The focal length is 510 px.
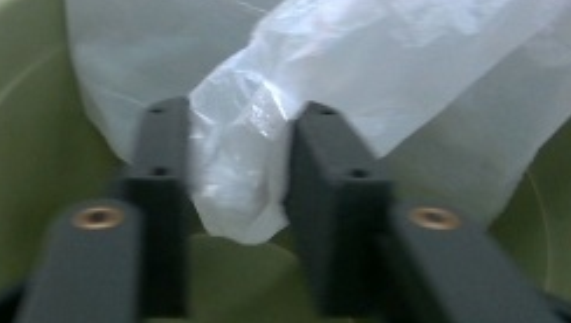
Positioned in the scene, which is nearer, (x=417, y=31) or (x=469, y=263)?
(x=469, y=263)

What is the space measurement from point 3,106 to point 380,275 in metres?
0.159

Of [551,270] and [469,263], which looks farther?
[551,270]

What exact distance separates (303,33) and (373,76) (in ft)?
0.063

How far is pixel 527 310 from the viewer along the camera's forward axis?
63 mm

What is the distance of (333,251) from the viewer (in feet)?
0.278

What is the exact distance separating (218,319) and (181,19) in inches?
7.63

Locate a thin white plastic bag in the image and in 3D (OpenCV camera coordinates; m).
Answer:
(366,26), at (0.018, -0.030, 0.118)

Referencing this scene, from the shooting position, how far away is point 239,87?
0.388 ft

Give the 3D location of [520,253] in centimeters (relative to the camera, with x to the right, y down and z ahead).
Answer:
(7.4, 2.9, 17.4)

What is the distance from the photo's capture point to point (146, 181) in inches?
3.12

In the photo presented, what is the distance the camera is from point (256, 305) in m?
0.317

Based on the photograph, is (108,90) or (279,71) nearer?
(279,71)

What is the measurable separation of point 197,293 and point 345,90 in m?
0.229

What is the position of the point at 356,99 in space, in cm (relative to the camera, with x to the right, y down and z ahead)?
(1.6, -1.5, 12.3)

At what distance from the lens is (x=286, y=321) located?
31.4 centimetres

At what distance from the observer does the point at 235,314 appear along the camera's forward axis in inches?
12.25

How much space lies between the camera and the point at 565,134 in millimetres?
177
